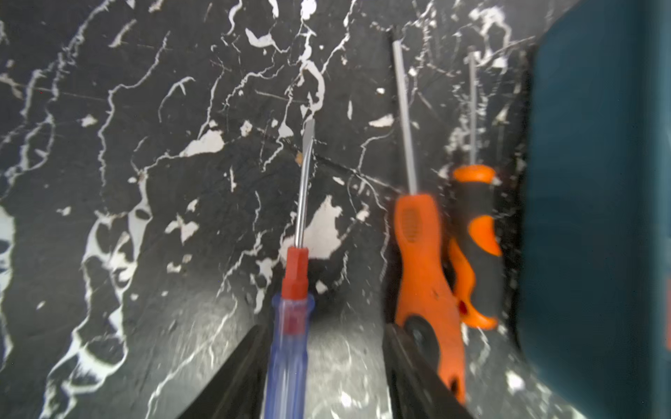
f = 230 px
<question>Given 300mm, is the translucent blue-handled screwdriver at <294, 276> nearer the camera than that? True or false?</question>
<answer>True.</answer>
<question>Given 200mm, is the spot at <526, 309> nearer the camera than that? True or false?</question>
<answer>True.</answer>
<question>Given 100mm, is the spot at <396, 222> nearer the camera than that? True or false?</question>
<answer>False.</answer>
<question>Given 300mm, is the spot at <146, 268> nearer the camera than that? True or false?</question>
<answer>True.</answer>
